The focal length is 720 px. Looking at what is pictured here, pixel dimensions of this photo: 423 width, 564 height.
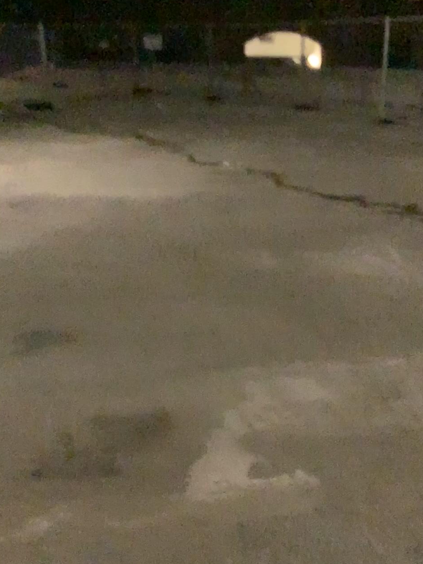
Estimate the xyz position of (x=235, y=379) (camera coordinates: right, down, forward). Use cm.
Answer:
(11, 43, 318)

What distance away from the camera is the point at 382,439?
2.67m

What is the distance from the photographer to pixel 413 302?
425cm

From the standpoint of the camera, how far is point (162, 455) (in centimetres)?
255

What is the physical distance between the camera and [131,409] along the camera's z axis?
2.88m

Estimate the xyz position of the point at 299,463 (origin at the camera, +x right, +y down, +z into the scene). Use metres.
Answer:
(0.31, 0.64, 2.51)

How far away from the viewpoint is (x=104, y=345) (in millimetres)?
3520

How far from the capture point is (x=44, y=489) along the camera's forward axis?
7.61 feet

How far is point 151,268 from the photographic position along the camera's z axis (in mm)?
4845

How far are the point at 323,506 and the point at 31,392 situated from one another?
1367 mm

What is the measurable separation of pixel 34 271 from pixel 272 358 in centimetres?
202

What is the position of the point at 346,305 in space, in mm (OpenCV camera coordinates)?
(783, 136, 4167)

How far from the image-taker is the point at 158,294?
4.30 m

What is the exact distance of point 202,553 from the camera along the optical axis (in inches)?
79.7
